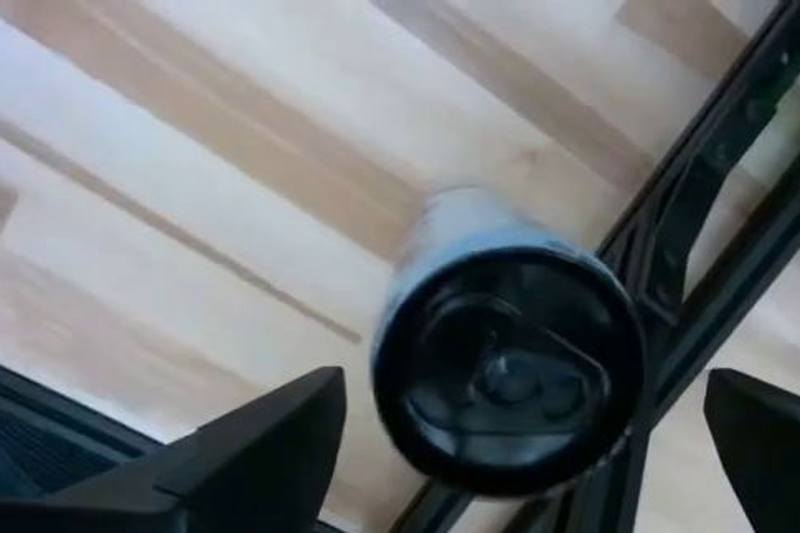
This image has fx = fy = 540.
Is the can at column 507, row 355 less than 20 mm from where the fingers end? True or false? true
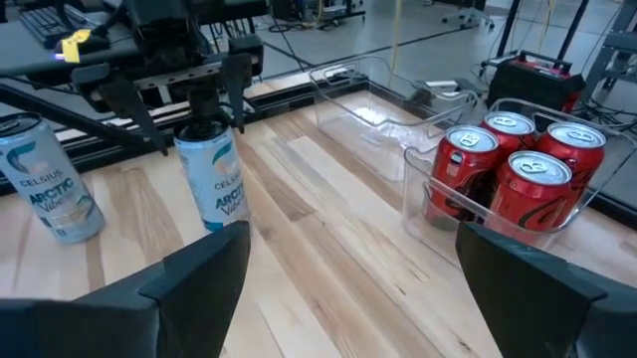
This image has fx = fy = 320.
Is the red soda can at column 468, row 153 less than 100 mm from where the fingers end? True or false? false
